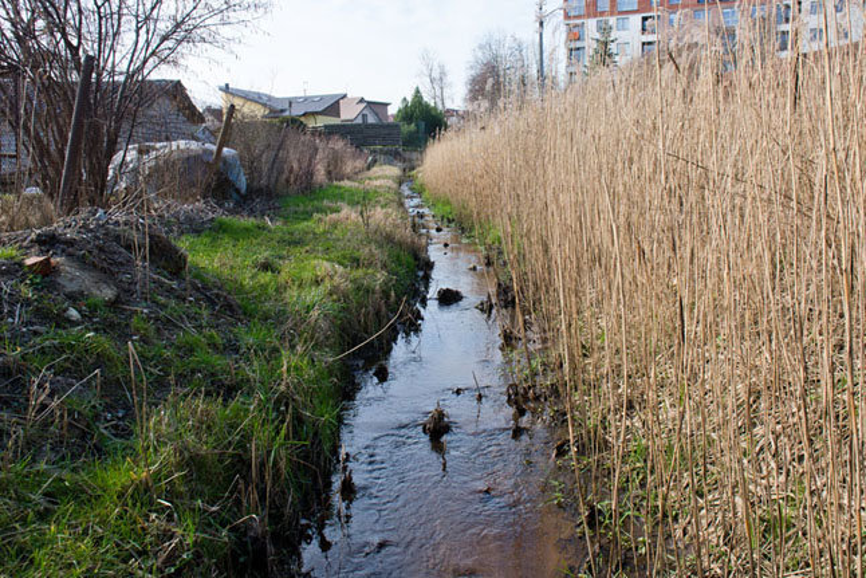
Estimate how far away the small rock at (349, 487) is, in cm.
274.2
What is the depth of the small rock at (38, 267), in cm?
308.4
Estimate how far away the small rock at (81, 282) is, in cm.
320.1
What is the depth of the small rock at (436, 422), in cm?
328.5
